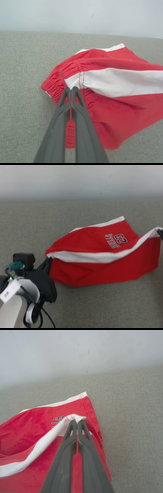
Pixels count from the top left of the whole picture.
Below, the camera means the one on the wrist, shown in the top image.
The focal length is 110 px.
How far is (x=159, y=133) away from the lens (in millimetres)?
216

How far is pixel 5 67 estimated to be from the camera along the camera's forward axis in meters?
0.195

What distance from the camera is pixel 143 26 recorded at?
0.591m

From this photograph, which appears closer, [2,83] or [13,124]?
[13,124]

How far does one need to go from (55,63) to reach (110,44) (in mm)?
196

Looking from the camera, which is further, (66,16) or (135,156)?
(66,16)

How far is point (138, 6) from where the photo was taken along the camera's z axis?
0.489 m

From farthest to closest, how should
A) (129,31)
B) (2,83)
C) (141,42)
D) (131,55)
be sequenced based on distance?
(129,31) > (141,42) > (131,55) > (2,83)

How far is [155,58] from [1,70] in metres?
0.420

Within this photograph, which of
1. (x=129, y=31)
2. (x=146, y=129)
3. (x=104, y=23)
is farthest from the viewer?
(x=129, y=31)

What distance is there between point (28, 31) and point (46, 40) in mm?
65

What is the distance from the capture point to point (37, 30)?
0.440 meters

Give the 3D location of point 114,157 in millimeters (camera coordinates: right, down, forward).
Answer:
(49, 113, 172)

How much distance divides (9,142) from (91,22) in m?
0.506

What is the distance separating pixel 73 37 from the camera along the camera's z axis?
0.322 m

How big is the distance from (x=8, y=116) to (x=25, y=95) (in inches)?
1.58

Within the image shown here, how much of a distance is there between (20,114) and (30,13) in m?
0.383

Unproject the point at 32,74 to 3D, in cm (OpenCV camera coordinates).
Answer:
(-9.3, -1.3, 20.1)

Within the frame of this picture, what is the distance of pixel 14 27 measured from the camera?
39.9cm

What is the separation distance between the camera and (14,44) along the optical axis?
0.784ft

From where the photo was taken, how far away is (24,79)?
0.630 feet

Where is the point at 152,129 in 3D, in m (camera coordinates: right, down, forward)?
(0.129, 0.089, 0.215)

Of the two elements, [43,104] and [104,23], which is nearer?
[43,104]
